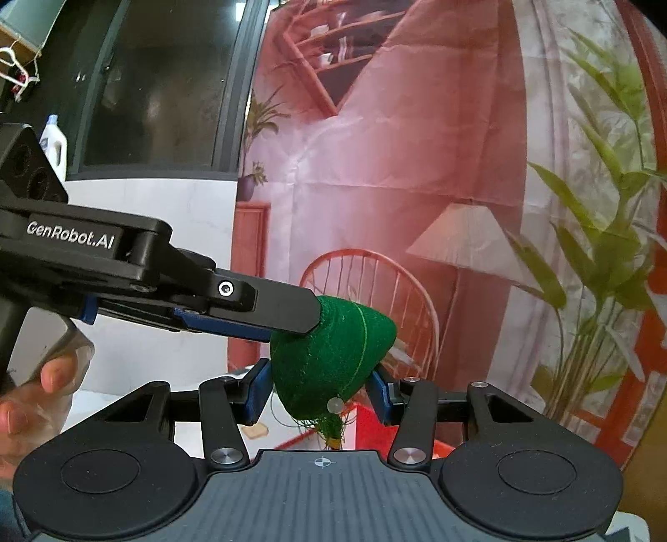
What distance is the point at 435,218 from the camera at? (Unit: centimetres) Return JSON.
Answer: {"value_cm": 59.2}
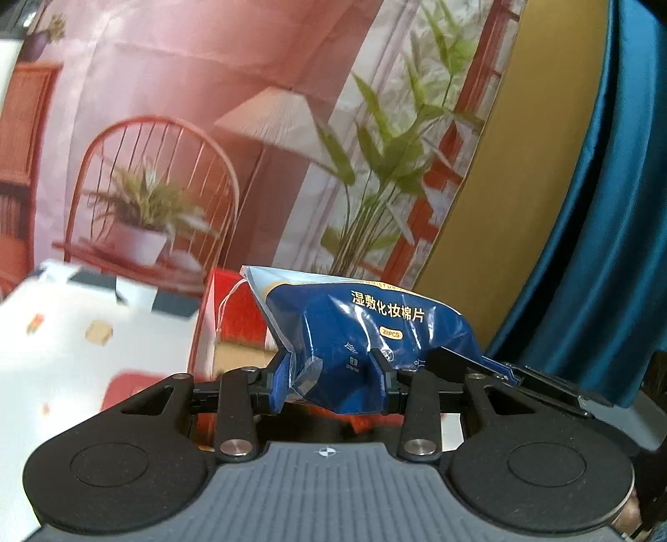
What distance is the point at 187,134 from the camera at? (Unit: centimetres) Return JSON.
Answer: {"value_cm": 52.7}
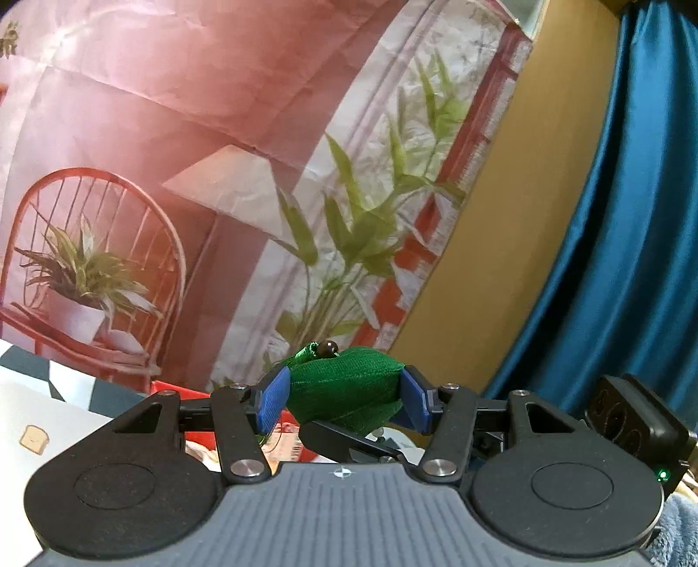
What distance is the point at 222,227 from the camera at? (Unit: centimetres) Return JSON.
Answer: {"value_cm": 53.3}
